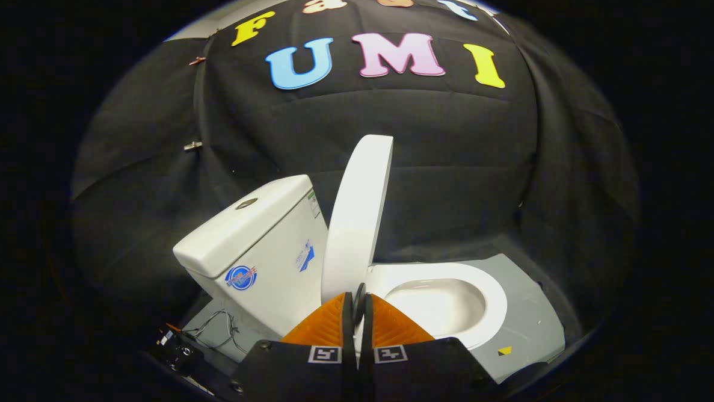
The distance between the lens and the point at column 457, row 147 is 0.739 meters.
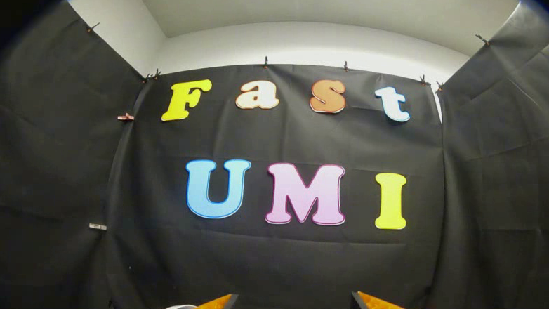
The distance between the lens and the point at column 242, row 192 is 1.058 meters.
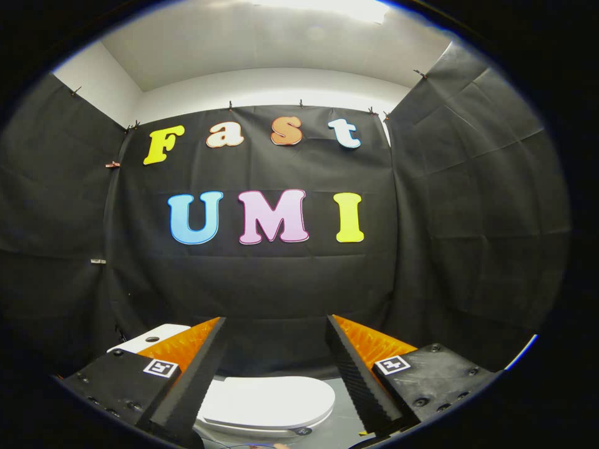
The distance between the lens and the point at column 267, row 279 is 0.979 meters.
